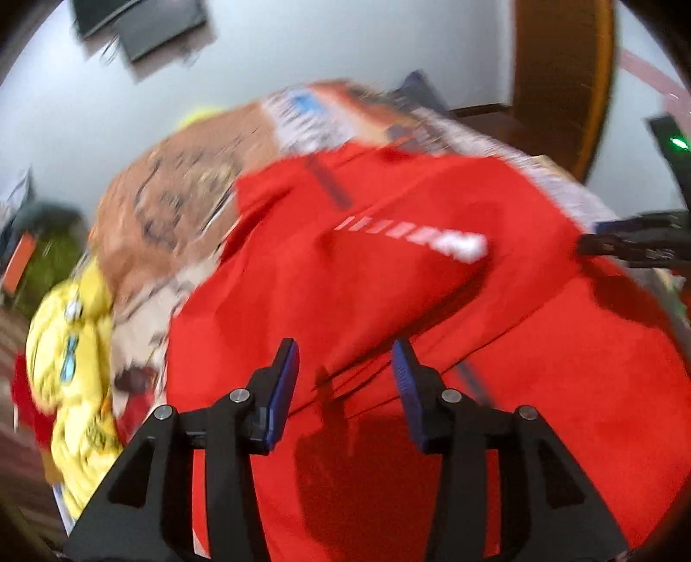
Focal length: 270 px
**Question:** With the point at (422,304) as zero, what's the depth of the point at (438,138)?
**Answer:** 23.9 centimeters

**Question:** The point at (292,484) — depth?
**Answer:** 13.6 centimeters

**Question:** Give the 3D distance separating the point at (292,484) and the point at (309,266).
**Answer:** 17.7 centimeters

